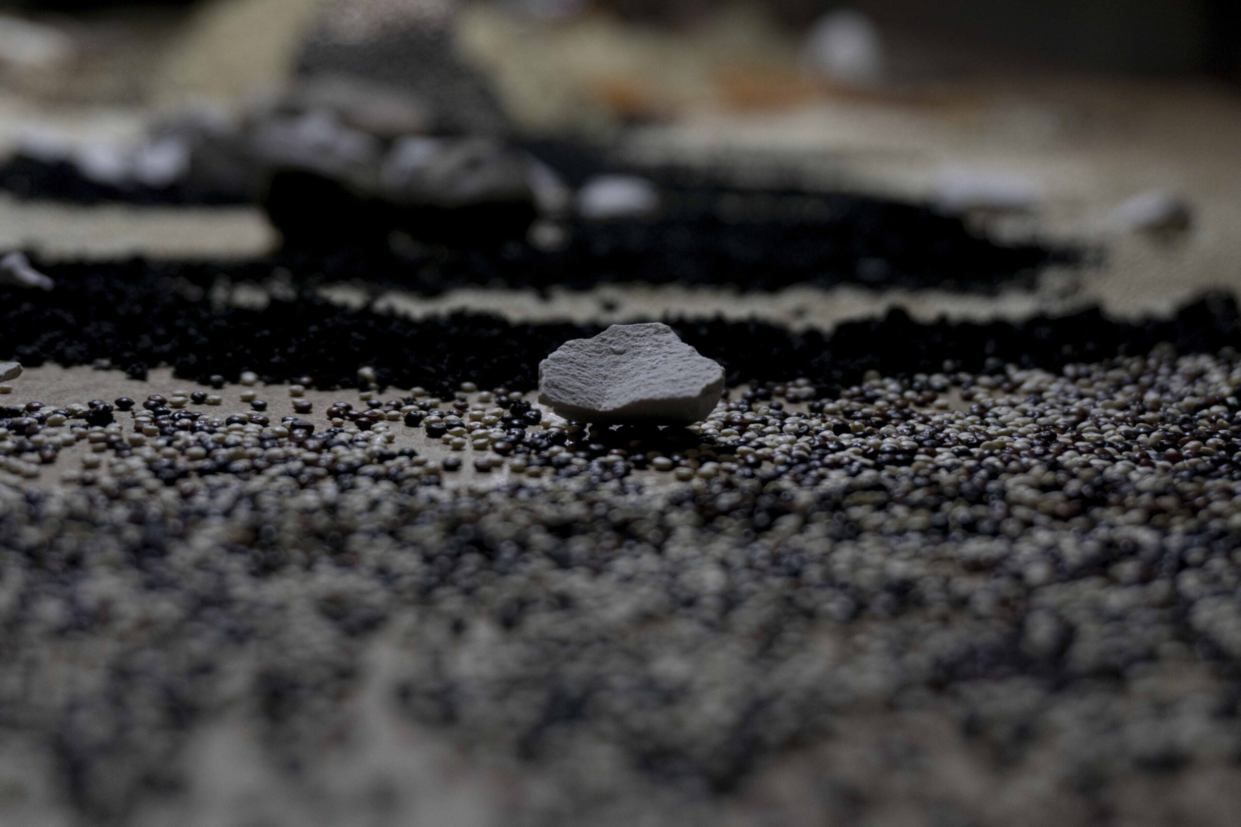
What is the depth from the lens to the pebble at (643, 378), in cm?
21.0
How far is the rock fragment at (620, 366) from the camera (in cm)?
21.0
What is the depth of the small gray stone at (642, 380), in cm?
21.0
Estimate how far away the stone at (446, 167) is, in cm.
37.2
